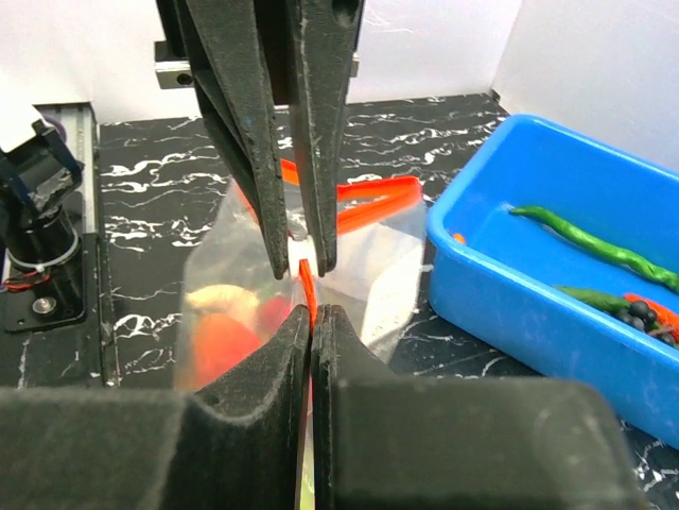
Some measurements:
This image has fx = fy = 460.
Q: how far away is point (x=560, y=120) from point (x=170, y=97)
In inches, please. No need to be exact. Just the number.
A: 26
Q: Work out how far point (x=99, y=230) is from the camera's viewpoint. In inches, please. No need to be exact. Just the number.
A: 21
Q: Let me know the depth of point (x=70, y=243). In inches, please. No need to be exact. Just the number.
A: 18
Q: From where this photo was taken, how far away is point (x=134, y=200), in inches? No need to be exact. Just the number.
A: 23
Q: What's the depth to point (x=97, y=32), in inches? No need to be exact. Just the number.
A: 25
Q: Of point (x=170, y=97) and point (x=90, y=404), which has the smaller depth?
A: point (x=90, y=404)
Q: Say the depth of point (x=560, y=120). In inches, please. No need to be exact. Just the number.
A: 31
